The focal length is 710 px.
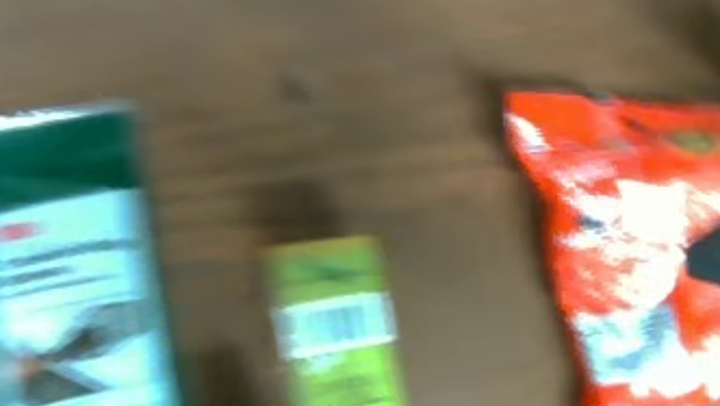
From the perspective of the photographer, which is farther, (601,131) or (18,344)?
(601,131)

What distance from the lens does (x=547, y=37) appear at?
386 mm

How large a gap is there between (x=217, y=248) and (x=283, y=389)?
0.230 ft

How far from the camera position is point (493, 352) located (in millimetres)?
326

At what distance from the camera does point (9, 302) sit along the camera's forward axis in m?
0.30

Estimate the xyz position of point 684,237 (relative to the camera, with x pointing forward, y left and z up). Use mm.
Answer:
(311, -151, -16)

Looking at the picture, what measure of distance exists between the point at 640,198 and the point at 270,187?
174 millimetres

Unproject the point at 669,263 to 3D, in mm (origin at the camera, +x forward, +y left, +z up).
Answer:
(309, -143, -28)

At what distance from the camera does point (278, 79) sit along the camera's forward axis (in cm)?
36.2

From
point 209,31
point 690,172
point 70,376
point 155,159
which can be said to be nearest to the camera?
point 70,376

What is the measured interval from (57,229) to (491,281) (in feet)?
0.64

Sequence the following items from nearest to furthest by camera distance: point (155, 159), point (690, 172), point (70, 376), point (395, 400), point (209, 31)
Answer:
point (395, 400)
point (70, 376)
point (690, 172)
point (155, 159)
point (209, 31)

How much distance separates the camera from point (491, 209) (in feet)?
1.15

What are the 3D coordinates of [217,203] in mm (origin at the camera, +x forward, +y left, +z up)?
(338, 64, 0)

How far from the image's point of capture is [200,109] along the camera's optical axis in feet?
1.16

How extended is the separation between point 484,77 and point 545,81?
0.03 metres

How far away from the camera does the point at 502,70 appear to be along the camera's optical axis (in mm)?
376

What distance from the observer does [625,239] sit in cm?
31.0

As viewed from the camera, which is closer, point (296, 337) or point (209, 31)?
point (296, 337)

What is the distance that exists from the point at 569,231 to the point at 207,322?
0.17m

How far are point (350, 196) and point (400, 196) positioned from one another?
0.96 inches

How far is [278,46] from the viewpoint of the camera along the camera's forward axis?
0.37 metres
